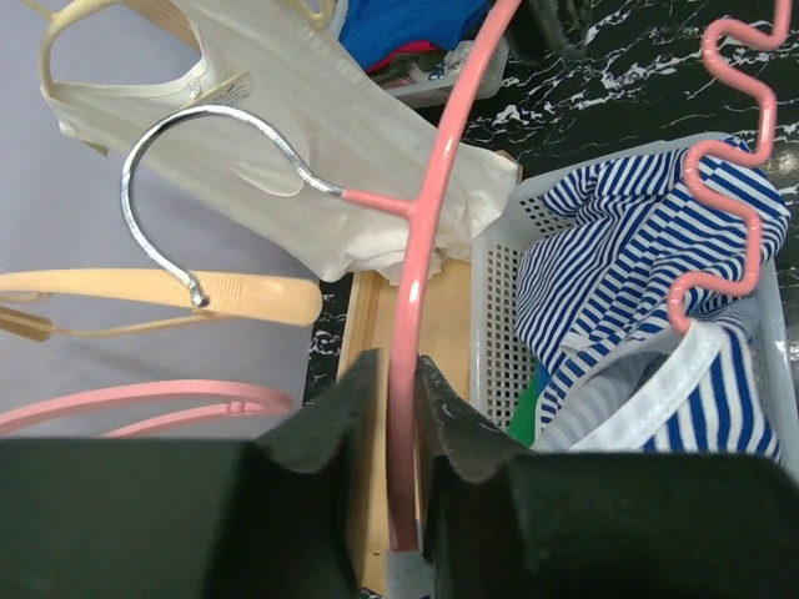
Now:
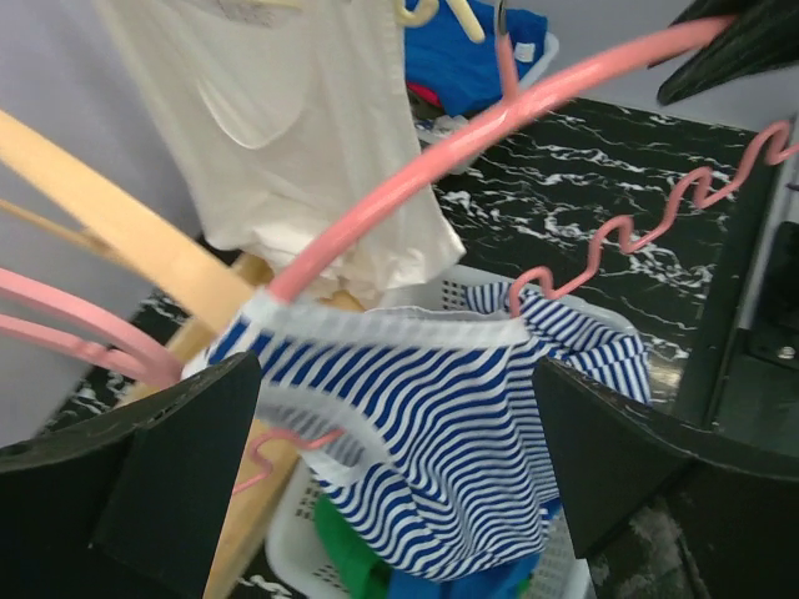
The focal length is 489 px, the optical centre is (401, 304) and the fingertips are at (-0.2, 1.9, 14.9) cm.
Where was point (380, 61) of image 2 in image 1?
[327, 67]
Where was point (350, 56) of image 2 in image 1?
[303, 80]
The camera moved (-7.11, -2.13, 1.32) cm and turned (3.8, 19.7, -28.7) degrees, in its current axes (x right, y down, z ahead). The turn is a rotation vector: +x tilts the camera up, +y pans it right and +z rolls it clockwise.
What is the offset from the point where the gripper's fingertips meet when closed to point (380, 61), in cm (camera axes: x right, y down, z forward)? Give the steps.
In image 1: (327, 67)
Lens distortion: small
With the camera's turn undone = (327, 67) rotated by (-3.8, -19.7, 28.7) degrees = (279, 41)
Disparity in x = 279 - 380 = -101 px
Pixels from centre = 279 - 401 = -122 px
Depth = (focal length × move right - pixels from centre × move ahead) / disparity = (489 × (-7.11) - (-122) × 1.32) / (-101) = (-3476.79 - (-161.04)) / (-101) = -3315.75 / (-101) = 32.8 cm
Right of the camera ≈ -1.4 cm
Down from the camera ≈ -16.4 cm
From the fingertips = (right, down, depth) - fingertips = (-1.4, -16.4, 32.8) - (-0.2, 1.9, 14.9) = (-1.2, -18.3, 17.9) cm
Is that point where the fingertips would close? no
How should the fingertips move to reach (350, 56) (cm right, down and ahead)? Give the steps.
In image 1: (303, 80)
Lens distortion: small
With the camera's turn undone = (303, 80) rotated by (-3.8, -19.7, 28.7) degrees = (249, 36)
Disparity in x = 249 - 350 = -101 px
Pixels from centre = 249 - 401 = -152 px
Depth = (focal length × move right - pixels from centre × move ahead) / disparity = (489 × (-7.11) - (-152) × 1.32) / (-101) = (-3476.79 - (-200.64)) / (-101) = -3276.15 / (-101) = 32.4 cm
Right of the camera = (x - centre x) × depth / focal length = (350 - 401) × 32.4 / 489 = -3.4 cm
Down from the camera = (y - centre y) × depth / focal length = (56 - 304) × 32.4 / 489 = -16.4 cm
From the fingertips = (right, down, depth) - fingertips = (-3.4, -16.4, 32.4) - (-0.2, 1.9, 14.9) = (-3.2, -18.3, 17.5) cm
Is that point where the fingertips would close? no
